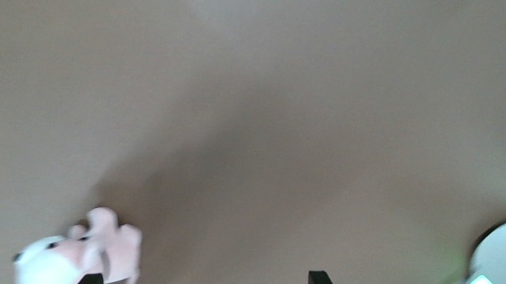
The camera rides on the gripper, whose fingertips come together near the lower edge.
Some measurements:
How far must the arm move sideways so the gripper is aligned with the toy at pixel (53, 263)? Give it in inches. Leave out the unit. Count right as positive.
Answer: -8.3
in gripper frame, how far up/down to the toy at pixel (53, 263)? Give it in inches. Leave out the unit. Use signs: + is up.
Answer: -4.5
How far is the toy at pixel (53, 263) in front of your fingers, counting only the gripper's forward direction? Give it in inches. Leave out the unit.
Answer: 10.4
